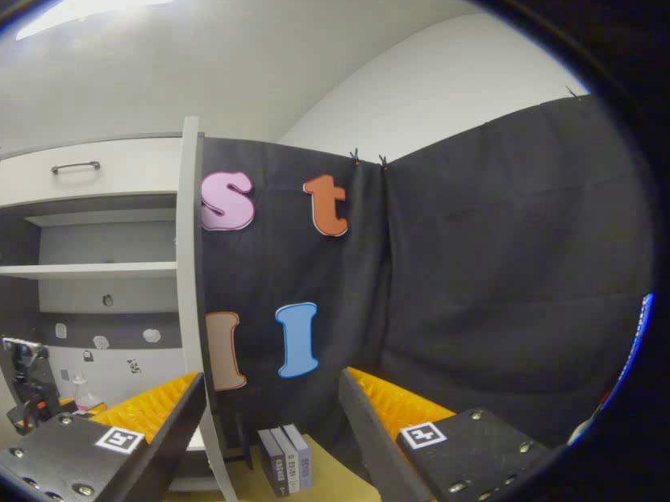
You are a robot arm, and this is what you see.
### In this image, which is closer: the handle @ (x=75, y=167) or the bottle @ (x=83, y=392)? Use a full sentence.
Between the handle @ (x=75, y=167) and the bottle @ (x=83, y=392), the lens is nearest to the handle.

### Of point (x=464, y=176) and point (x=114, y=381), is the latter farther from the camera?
No

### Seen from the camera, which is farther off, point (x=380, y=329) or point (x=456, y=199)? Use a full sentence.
Between point (x=380, y=329) and point (x=456, y=199), the object deeper in the scene is point (x=380, y=329).

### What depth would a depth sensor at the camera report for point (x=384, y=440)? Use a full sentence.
The depth of point (x=384, y=440) is 7.3 cm.

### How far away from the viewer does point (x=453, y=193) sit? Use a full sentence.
By my estimate, point (x=453, y=193) is 78.6 cm from the camera.

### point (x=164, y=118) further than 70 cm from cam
Yes

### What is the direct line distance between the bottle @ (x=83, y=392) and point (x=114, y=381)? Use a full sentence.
The 3D distance between the bottle @ (x=83, y=392) and point (x=114, y=381) comes to 13.1 cm.

